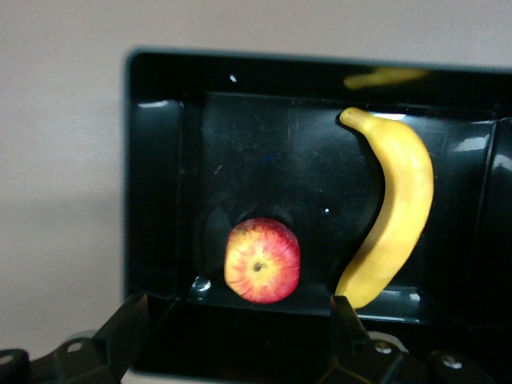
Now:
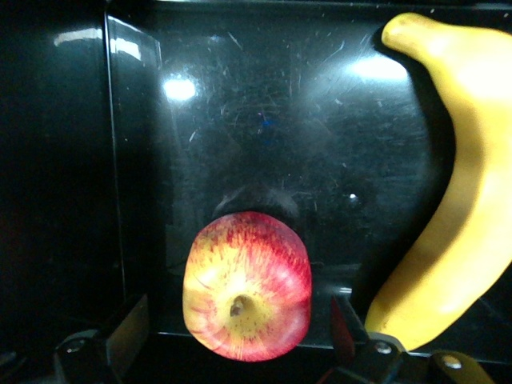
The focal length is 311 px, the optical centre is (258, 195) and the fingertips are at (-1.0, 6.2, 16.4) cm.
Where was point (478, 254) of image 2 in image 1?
[395, 241]
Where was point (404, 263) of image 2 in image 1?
[357, 253]
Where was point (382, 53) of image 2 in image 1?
[340, 127]
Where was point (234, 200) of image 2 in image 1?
[251, 212]
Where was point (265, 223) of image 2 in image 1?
[273, 222]
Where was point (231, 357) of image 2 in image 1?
[252, 299]
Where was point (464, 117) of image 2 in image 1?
[385, 164]
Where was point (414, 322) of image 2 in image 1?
[363, 285]
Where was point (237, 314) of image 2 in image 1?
[257, 271]
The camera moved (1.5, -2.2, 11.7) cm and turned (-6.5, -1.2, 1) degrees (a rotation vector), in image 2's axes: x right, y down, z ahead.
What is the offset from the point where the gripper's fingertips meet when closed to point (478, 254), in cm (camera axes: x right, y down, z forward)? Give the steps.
Match in image 1: (395, 241)
Lens distortion: small
Corrected for the turn = (395, 241) rotated by (6.5, 1.2, -1) degrees = (402, 203)
Parallax in x = 402 − 478 = -76 px
Pixels from centre = 402 − 258 = 144 px
Depth = (focal length × move right − pixels from centre × move ahead) / parallax = (311 × 1.5 − 144 × 11.7) / (-76) = (466.5 − 1684.8) / (-76) = -1218.3 / (-76) = 16.0 cm
Right of the camera ≈ 11.5 cm
Down from the camera ≈ 3.1 cm
Offset = (right, down, depth) − fingertips = (11.5, 3.1, 16.0) − (-1.0, 6.2, 16.4) = (12.5, -3.1, -0.4) cm
Would closing now pinch that exact spot? no
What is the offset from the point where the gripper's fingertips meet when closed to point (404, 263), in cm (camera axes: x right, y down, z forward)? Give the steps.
Match in image 1: (357, 253)
Lens distortion: small
Corrected for the turn = (357, 253) rotated by (6.5, 1.2, -1) degrees = (363, 216)
Parallax in y = 216 − 263 = -47 px
Pixels from centre = 216 − 195 = 21 px
Depth = (focal length × move down − pixels from centre × move ahead) / parallax = (311 × (-2.2) − 21 × 11.7) / (-47) = (-684.2 − 245.7) / (-47) = -929.9 / (-47) = 19.8 cm
Right of the camera = (x − centre x) × depth / focal length = (404 − 258) × 19.8 / 311 = 9.3 cm
Down from the camera = (y − centre y) × depth / focal length = (263 − 195) × 19.8 / 311 = 4.3 cm
Offset = (right, down, depth) − fingertips = (9.3, 4.3, 19.8) − (-1.0, 6.2, 16.4) = (10.3, -1.9, 3.4) cm
Would closing now pinch that exact spot? no
